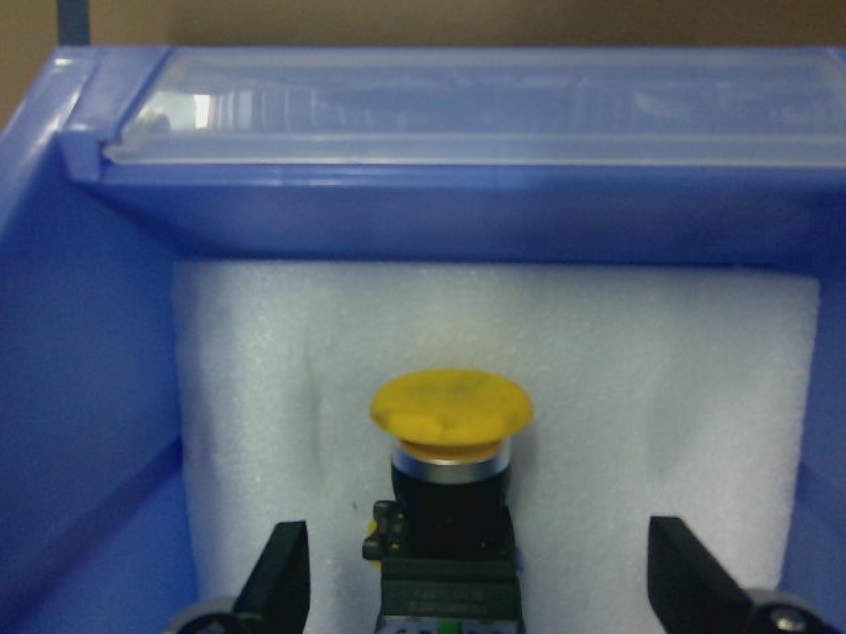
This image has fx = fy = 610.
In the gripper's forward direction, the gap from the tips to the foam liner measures 0.4 inches.
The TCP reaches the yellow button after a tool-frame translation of 0.4 inches left, 1.5 inches up and 0.7 inches back.
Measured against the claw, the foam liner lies right.
